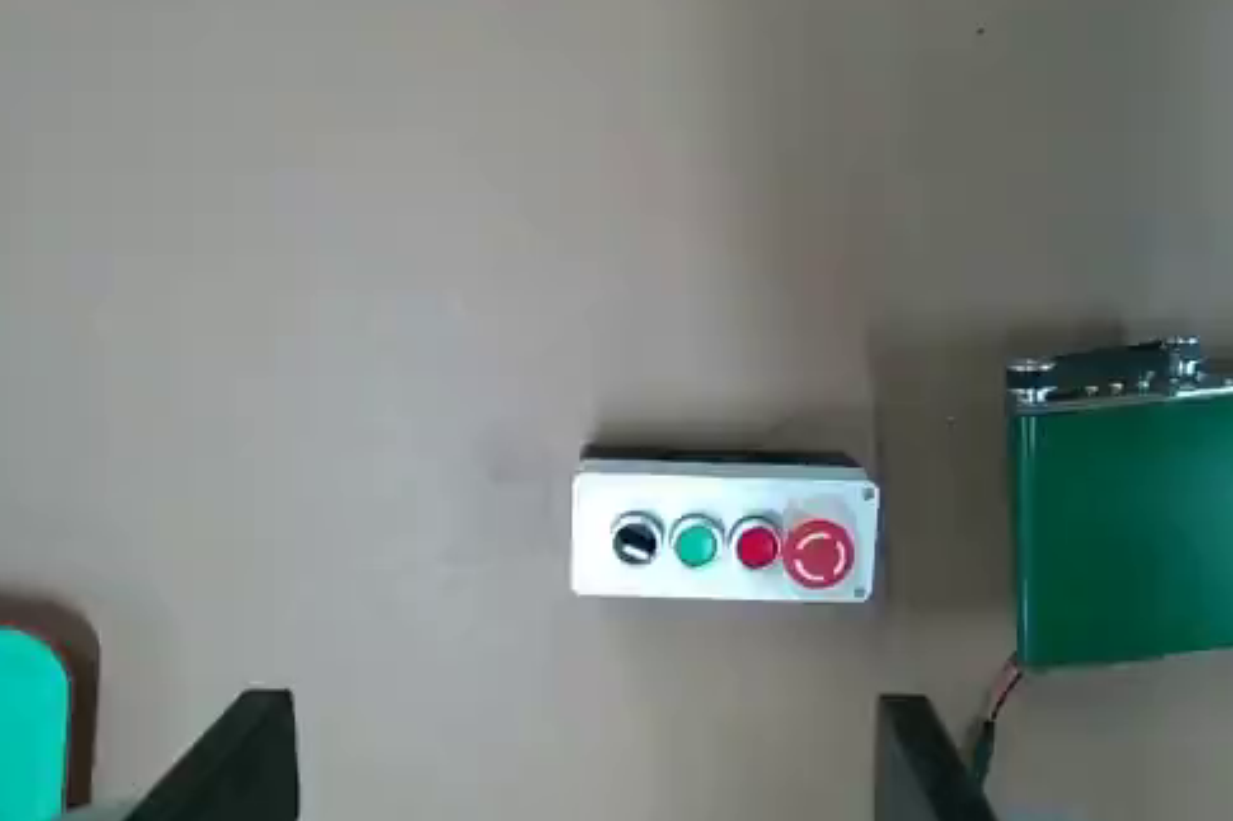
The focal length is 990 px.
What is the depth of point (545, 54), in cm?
56.9
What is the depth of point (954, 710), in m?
0.643
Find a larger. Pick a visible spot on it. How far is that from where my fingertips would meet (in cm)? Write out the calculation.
Where the fingertips would meet: at (592, 710), depth ≈ 15.6 cm
Larger: at (819, 552), depth ≈ 53.2 cm
Forward = object depth - fingertip depth = 53.2 - 15.6 = 37.6 cm
Right of the fingertips ≈ 10.3 cm
Down from the fingertips ≈ 3.7 cm
Total distance = √(forward² + right² + down²) = √(37.6² + 10.3² + 3.7²) = 39.2 cm
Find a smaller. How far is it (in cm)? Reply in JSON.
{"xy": [756, 542], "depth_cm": 54.0}
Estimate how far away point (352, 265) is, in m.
0.588
